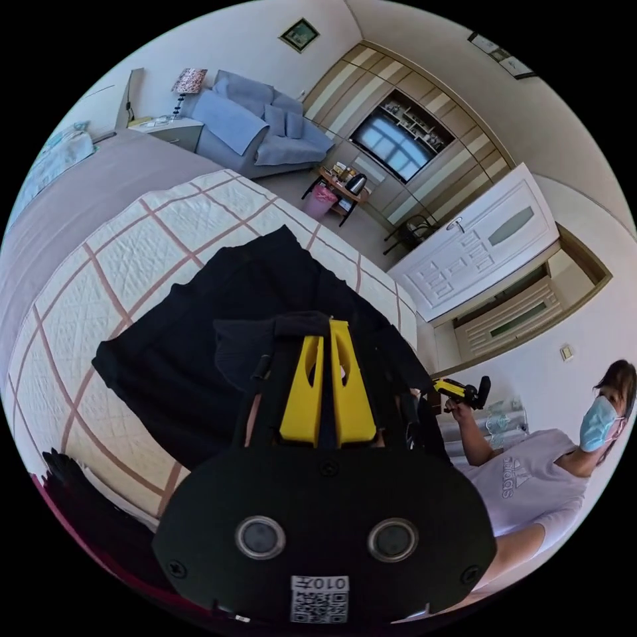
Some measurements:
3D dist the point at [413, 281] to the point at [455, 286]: 52 cm
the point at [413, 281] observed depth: 201 cm
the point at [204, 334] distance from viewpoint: 27 cm
